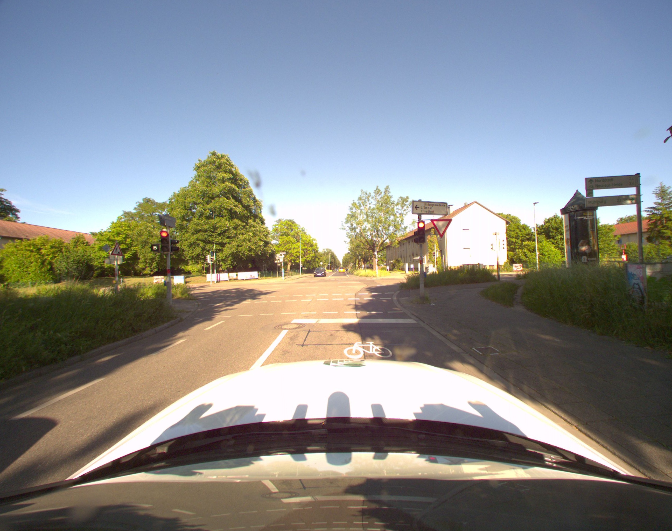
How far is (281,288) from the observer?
63.1 ft

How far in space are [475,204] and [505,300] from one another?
3366 centimetres

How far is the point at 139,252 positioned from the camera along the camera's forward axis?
29230 mm

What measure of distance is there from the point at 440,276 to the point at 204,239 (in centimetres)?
2632

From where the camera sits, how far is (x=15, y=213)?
52.5 m

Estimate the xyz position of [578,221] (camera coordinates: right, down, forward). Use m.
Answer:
(14.62, -2.59, 15.44)

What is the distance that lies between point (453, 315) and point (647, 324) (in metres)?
3.48

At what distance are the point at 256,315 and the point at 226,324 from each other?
1.18m

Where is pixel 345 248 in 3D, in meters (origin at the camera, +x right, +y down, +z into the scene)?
(1.37, -4.46, 74.62)

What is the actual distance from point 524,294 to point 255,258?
2891cm

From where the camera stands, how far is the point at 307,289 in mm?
16457

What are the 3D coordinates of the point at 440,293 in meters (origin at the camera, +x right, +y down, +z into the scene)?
(4.37, 1.28, 11.04)

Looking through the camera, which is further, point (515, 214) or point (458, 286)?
point (515, 214)

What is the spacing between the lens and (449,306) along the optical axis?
832cm

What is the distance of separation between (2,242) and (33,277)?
12.8 meters

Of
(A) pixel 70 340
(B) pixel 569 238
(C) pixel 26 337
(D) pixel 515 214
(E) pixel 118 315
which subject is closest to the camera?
(C) pixel 26 337

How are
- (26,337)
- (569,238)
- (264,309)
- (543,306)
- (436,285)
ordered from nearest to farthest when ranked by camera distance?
(26,337) < (543,306) < (264,309) < (436,285) < (569,238)

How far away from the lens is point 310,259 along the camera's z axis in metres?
53.9

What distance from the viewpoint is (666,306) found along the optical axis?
13.6 ft

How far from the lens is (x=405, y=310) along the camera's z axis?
8.33m

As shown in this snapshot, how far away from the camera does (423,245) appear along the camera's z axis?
147ft

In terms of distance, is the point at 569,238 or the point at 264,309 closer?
the point at 264,309

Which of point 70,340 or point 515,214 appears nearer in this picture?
point 70,340
